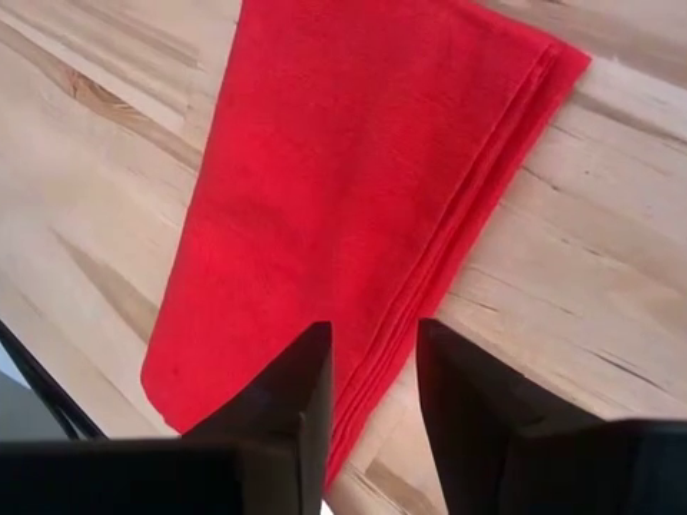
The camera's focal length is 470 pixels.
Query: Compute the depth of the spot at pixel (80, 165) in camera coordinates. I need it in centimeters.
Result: 25.4 cm, roughly.
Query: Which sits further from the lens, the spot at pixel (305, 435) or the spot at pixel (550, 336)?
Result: The spot at pixel (550, 336) is more distant.
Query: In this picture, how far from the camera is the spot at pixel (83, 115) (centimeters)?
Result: Estimated at 24.3 cm.
